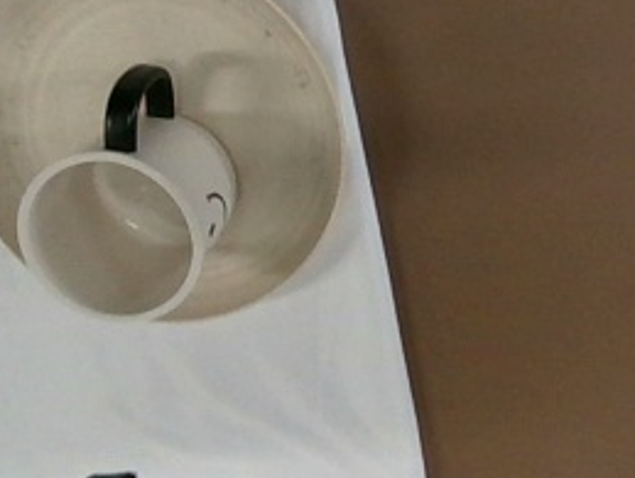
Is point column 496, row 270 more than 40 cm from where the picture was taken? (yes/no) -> Yes
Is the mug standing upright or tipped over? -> The mug is tipped over on its side.
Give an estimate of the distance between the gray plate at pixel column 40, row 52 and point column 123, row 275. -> Roughly 13.6 cm
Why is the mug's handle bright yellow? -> It isn't yellow; it's dark, nearly black.
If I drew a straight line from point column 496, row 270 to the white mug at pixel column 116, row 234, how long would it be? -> Roughly 22.8 cm
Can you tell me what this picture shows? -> A white mug with a dark handle lies on its side in a round beige dish, which sits on a white surface beside a brown area.
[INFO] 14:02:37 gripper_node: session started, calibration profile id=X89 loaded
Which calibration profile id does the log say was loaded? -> The log says calibration profile X89 was loaded.
